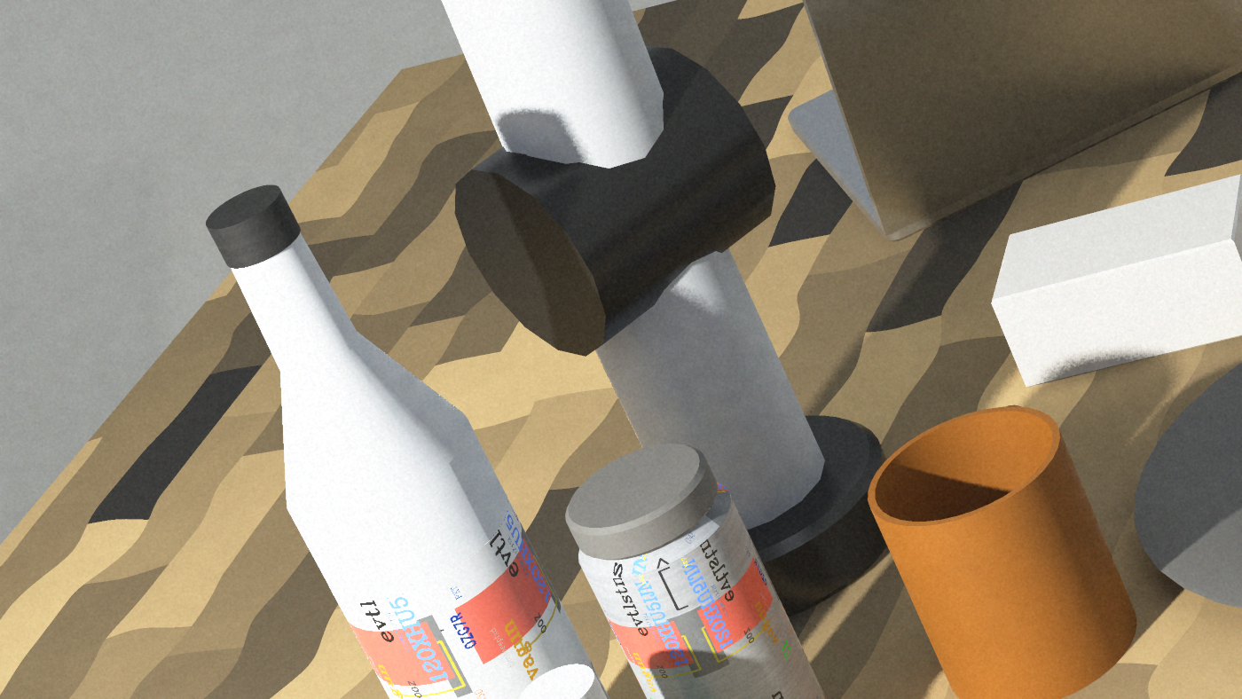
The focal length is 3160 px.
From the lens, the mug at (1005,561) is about 118.9 cm away.
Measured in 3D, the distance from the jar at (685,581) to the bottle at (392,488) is 11.3 cm.
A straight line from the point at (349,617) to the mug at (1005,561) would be 24.9 cm long.
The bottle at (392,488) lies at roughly 116.1 cm from the camera.
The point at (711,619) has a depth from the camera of 117.7 cm.
